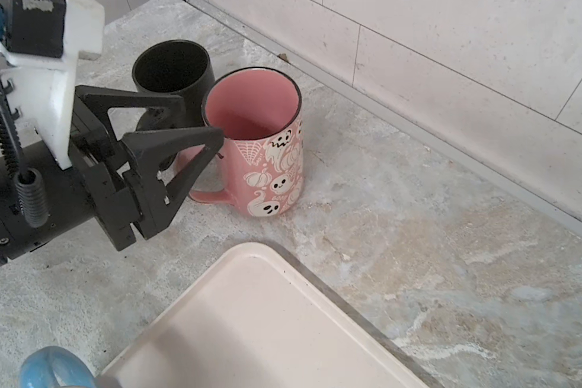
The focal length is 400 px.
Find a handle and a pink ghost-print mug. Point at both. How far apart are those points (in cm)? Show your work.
Handle: pixel (51, 366), depth ≈ 25.5 cm
Pink ghost-print mug: pixel (253, 102), depth ≈ 38.8 cm
Difference in the image plane ≈ 21.6 cm
Depth difference = 38.8 − 25.5 = 13.3 cm
Total distance = √(difference in the image plane² + depth difference²) = √(21.6² + 13.3²) = 25.4 cm
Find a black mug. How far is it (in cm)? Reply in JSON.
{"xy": [173, 66], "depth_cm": 45.0}
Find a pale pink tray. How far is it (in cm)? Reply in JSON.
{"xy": [253, 334], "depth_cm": 35.4}
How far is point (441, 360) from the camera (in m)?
0.340
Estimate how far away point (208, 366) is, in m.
0.340
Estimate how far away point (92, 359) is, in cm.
34.9
